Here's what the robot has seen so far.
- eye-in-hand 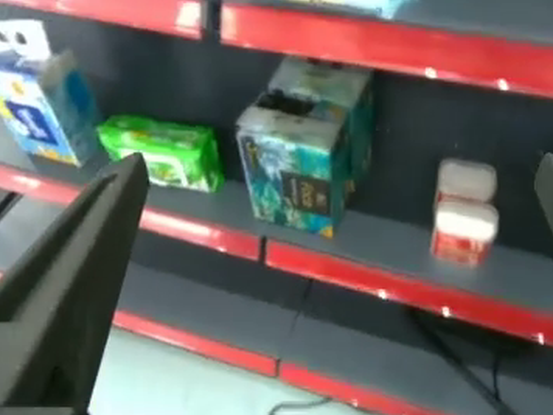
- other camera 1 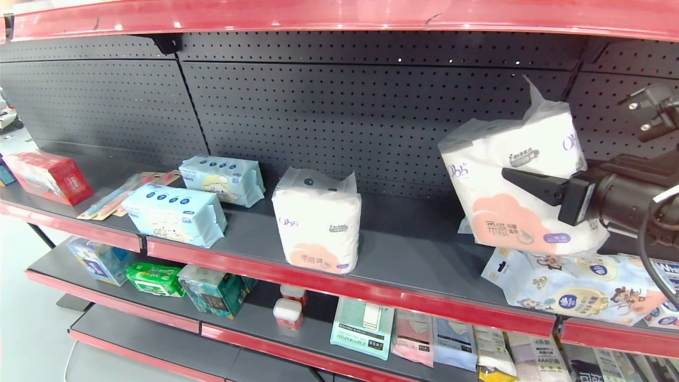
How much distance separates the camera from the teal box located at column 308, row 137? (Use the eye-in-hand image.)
0.658 m
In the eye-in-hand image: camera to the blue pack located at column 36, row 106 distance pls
0.817 m
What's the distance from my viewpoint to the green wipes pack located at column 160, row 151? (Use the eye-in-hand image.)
0.805 m
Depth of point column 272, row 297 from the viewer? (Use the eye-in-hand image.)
1.106 m
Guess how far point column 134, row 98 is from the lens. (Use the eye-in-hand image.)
1.052 m
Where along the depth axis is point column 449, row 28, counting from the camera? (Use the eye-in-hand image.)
0.433 m
